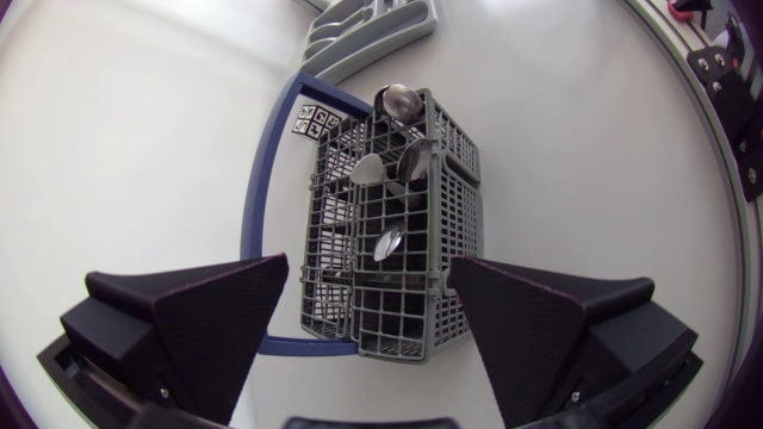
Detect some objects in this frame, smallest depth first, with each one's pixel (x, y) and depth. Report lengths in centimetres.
1. metal spoon: [413, 165]; 17.4 cm
2. gray plastic cutlery basket: [402, 306]; 17.8 cm
3. metal spoon: [389, 241]; 18.5 cm
4. metal spoon: [403, 104]; 20.8 cm

